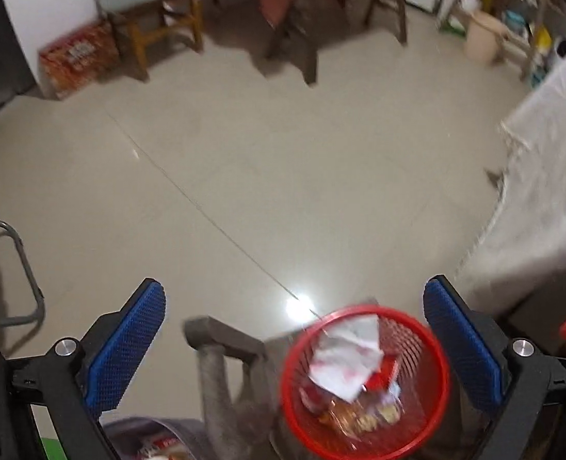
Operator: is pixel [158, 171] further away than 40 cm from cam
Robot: yes
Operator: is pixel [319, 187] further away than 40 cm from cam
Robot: yes
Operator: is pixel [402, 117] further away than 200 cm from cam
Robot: no
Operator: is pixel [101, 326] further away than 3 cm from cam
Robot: yes
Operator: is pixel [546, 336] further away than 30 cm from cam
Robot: yes
